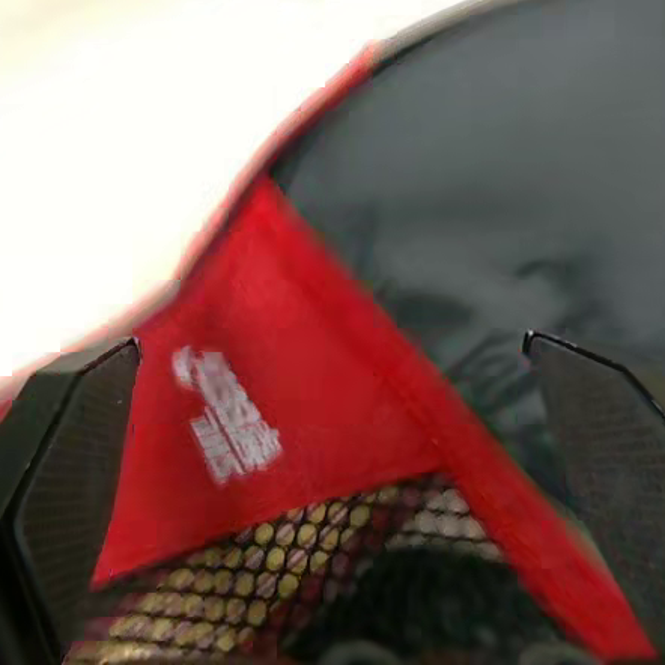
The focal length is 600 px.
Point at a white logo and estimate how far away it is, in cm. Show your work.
Position in the image: (238, 443)
Endpoints: (202, 352), (252, 472)
Apparent size = √((252 − 202)² + (472 − 352)²) = 130 px
Real size ≈ 3.1 cm
Distance from the camera = focal length × real size ÷ apparent size = 600 × 3.1 ÷ 130 = 14.3 cm
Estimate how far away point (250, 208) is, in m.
0.16
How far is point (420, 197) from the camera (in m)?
0.16
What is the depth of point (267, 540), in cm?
12.2
